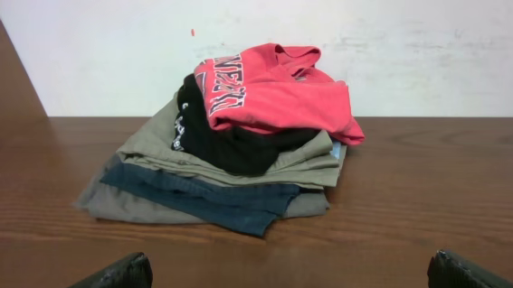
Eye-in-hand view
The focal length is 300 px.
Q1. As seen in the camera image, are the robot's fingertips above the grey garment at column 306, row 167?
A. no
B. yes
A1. A. no

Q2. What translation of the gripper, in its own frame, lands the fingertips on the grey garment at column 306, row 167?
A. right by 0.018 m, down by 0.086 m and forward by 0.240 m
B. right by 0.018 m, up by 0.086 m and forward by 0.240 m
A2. A. right by 0.018 m, down by 0.086 m and forward by 0.240 m

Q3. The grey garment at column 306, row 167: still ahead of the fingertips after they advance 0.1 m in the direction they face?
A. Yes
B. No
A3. A. Yes

